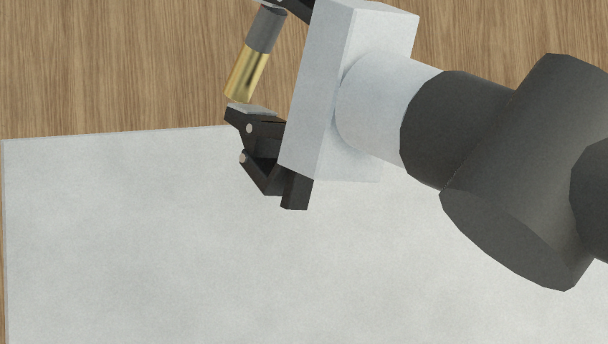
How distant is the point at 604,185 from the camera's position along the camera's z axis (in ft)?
3.312

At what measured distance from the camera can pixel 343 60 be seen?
1.120 metres

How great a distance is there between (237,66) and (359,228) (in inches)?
4.57

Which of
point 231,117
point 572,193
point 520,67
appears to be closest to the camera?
point 572,193

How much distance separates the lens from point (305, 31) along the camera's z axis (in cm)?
217.1

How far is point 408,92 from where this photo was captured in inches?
43.01

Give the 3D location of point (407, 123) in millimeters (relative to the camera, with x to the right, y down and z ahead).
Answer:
(46, -22, 1083)

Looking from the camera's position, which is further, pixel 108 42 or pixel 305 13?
pixel 108 42

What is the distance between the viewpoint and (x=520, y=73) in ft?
7.071

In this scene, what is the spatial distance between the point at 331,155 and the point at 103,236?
0.170m

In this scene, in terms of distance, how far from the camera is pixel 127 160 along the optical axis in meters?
1.263

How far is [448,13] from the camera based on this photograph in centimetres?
217.5

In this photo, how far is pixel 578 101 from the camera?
1029 millimetres

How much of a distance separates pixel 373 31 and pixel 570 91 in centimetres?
12.8

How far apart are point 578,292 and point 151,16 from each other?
100.1cm

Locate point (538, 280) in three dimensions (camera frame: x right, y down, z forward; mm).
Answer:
(102, 47, 1064)

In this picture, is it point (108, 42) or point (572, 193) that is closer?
point (572, 193)

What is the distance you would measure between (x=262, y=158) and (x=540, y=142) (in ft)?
0.649

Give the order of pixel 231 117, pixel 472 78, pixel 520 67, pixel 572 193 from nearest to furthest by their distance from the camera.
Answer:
pixel 572 193 < pixel 472 78 < pixel 231 117 < pixel 520 67

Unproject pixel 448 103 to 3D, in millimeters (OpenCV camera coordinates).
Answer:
(64, -30, 1073)

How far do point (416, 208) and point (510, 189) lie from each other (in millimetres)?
238

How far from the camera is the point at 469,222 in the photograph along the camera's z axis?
1.057 metres

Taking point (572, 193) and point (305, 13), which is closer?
point (572, 193)
